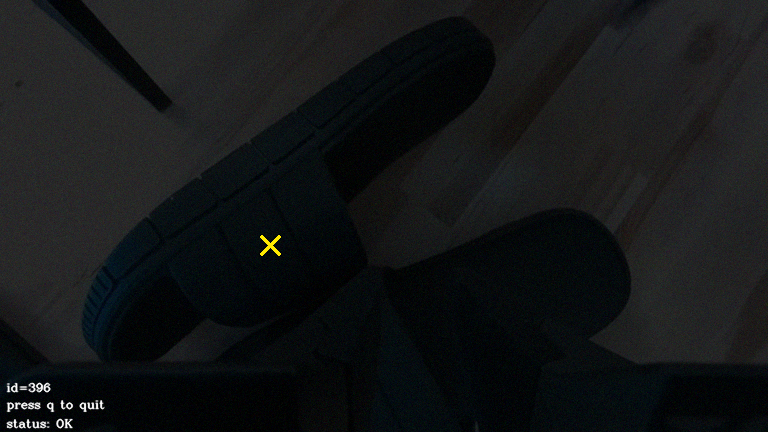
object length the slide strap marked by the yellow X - 7.2 cm.
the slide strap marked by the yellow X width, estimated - 4.9 cm.
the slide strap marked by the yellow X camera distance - 15.4 cm.
